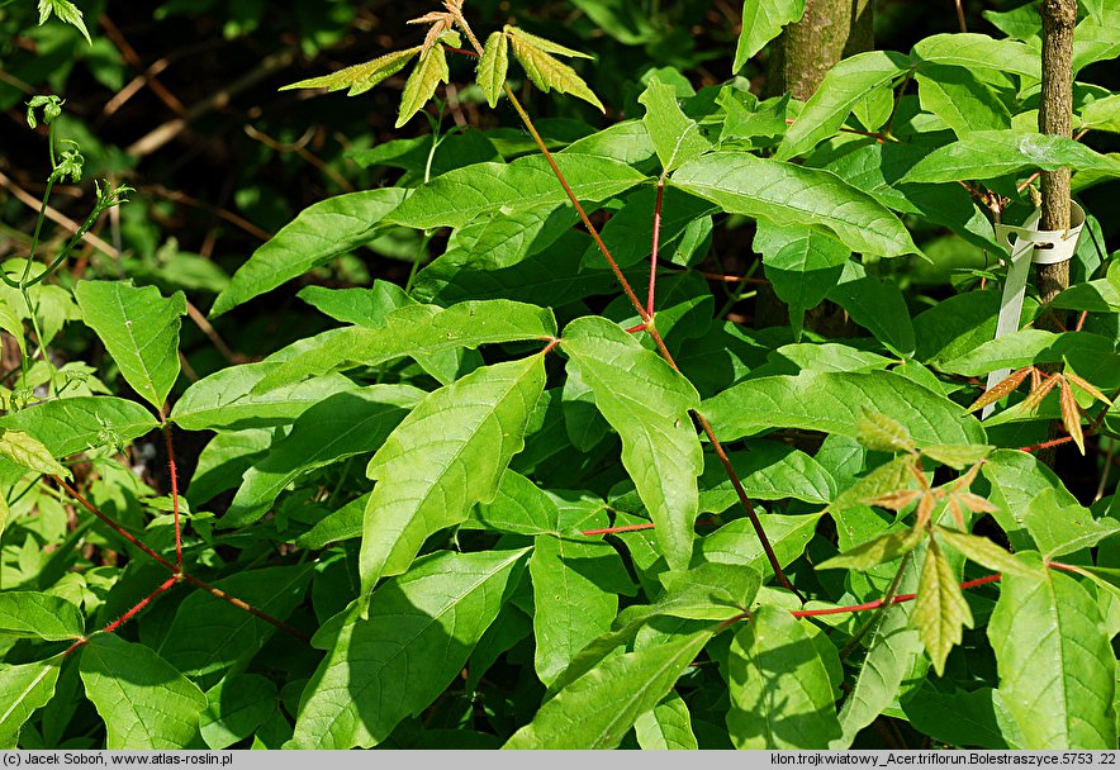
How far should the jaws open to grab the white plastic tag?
2.1 cm
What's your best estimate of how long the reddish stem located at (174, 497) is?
4.5 cm
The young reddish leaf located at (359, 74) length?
3.8 cm
